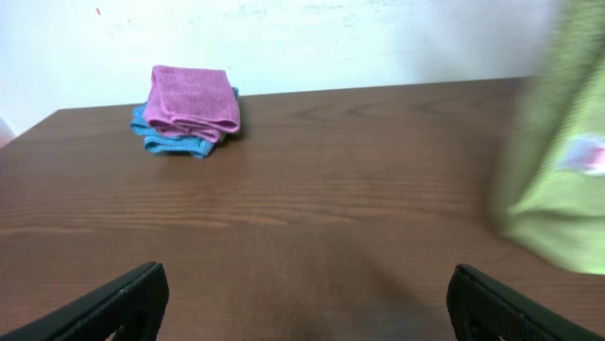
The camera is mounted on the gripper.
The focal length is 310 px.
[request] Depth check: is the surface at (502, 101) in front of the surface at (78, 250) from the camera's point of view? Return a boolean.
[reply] false
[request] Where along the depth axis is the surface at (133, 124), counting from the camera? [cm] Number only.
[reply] 43.4
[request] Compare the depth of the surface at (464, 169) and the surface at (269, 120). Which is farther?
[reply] surface at (269, 120)
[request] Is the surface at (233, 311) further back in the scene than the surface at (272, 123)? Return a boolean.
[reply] false
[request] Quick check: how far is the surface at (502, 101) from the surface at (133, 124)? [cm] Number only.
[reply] 58.2
